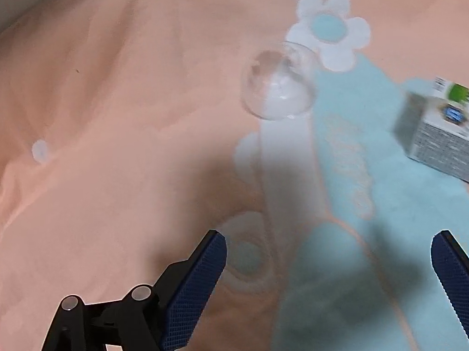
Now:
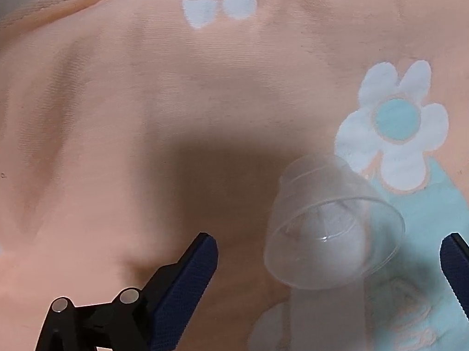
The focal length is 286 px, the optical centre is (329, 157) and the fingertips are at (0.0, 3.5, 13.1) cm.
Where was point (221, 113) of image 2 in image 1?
[213, 23]
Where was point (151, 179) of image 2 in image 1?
[172, 65]
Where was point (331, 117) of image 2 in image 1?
[280, 27]
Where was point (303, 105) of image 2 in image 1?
[260, 20]
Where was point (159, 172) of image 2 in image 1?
[177, 59]
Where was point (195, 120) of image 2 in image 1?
[198, 27]
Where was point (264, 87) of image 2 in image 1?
[236, 9]
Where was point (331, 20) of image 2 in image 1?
out of view
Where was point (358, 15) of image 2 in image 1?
out of view
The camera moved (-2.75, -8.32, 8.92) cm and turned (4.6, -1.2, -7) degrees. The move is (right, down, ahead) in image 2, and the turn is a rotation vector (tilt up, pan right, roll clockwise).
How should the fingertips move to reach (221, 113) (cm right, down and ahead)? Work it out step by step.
In image 1: (213, 23)
Lens distortion: too large to triangulate
Depth by eye ≈ 12.0 cm
Right of the camera ≈ -4.8 cm
Down from the camera ≈ -2.0 cm
Offset = (right, down, depth) - fingertips = (-4.8, -2.0, 12.0) - (0.0, 3.5, 13.1) = (-4.8, -5.5, -1.1) cm
Between the fingers? no
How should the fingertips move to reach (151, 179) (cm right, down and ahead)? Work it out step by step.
In image 1: (172, 65)
Lens distortion: too large to triangulate
Depth by eye ≈ 11.5 cm
Right of the camera ≈ -8.3 cm
Down from the camera ≈ 1.1 cm
Offset = (right, down, depth) - fingertips = (-8.3, 1.1, 11.5) - (0.0, 3.5, 13.1) = (-8.3, -2.4, -1.6) cm
Between the fingers? no
